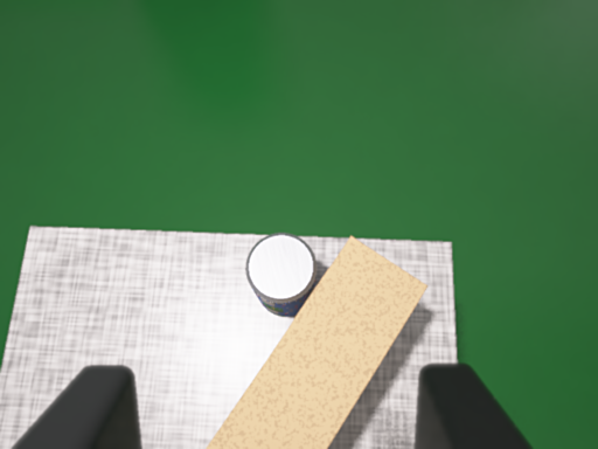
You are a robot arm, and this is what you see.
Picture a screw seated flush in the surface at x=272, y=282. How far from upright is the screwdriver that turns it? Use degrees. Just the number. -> 0
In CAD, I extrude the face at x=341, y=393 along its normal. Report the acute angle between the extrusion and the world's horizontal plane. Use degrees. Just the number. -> 90
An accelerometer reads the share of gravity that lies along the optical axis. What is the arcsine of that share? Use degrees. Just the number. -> 73
